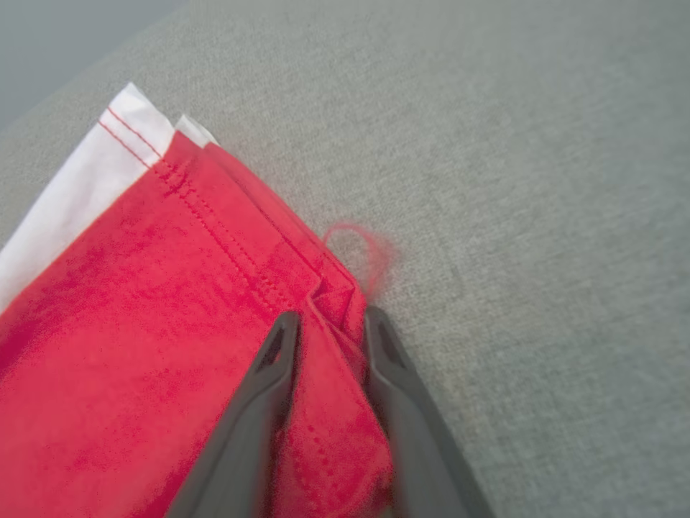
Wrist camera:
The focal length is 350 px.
Seen from the camera, the spot at pixel (26, 115) lies at a depth of 17 centimeters.
Out of the spot at pixel (51, 73) and the spot at pixel (169, 55), the one further from the camera is the spot at pixel (51, 73).
Along the camera's viewing axis, the spot at pixel (129, 31) is 17 centimeters out.
The spot at pixel (115, 45) is at a depth of 17 centimeters.
The segment joining the spot at pixel (115, 45) and the spot at pixel (169, 55) has a length of 3 centimeters.
